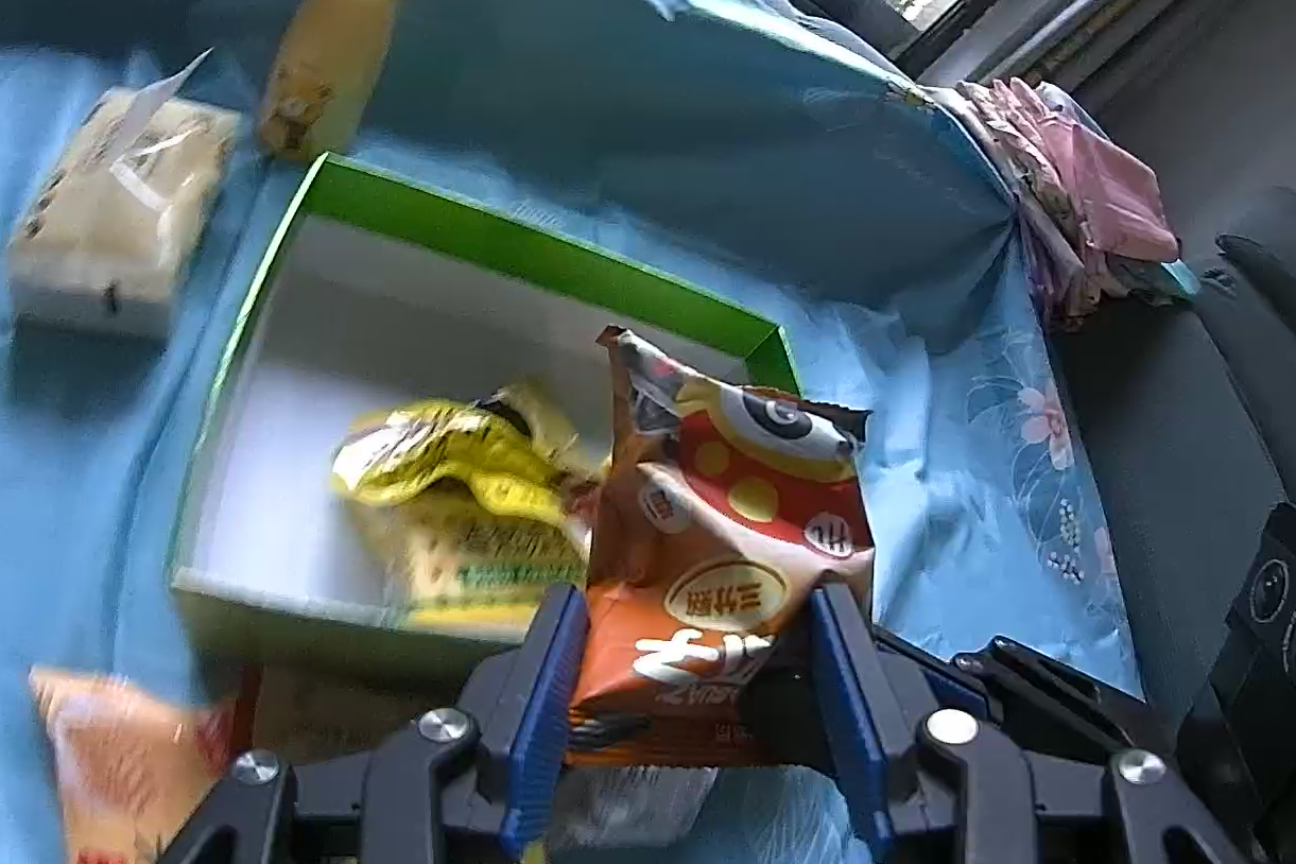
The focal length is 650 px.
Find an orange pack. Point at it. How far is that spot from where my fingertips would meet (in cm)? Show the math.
Where the fingertips would meet: at (705, 609), depth: about 13.1 cm
Orange pack: at (730, 504), depth: about 12.4 cm
Ahead = object depth - fingertip depth = 12.4 - 13.1 = -0.7 cm
Right of the fingertips: about 0.5 cm
Down from the fingertips: about -2.2 cm
Total distance = sqrt(ahead^2 + right^2 + down^2) = sqrt((-0.7)^2 + 0.5^2 + (-2.2)^2) = 2.4 cm
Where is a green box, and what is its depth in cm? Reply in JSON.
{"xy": [387, 293], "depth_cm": 30.0}
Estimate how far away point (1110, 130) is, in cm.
110.2
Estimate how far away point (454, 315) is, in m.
0.322
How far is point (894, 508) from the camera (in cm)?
45.5
